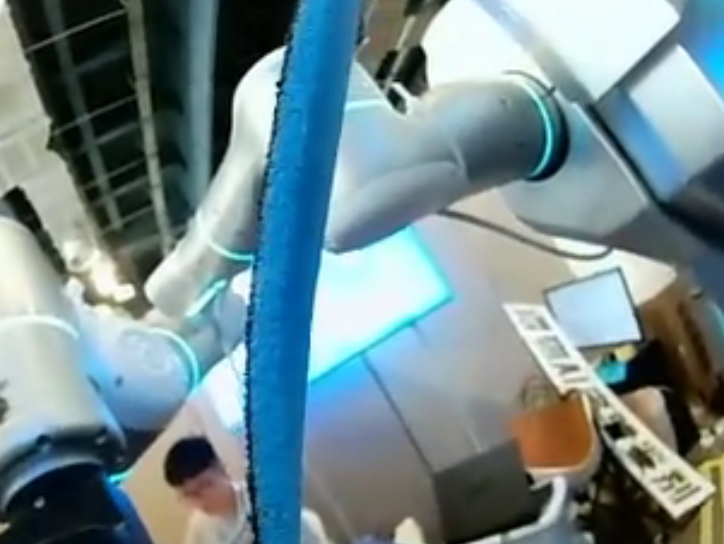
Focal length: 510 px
Of pixel x=684, y=518 and the insole near x=297, y=292, nearest the camera position is the insole near x=297, y=292.
Judging by eye, pixel x=8, y=381 is 20.1 centimeters from the camera.
The distance between the camera and pixel x=431, y=287 comes out to 199.6 centimeters.
The estimated depth of pixel x=448, y=44 from the camera is 58.8 centimeters.
Pixel x=51, y=181 has a depth from the camera of 385.2 centimeters.
Measured from the camera, pixel x=470, y=530 is 140.7 centimeters away.
From the viewpoint of this photo, pixel x=68, y=540 is 14.3 centimeters away.
The real-world distance between the insole near x=297, y=292 and pixel x=448, y=44 is approximately 60.6 centimeters.
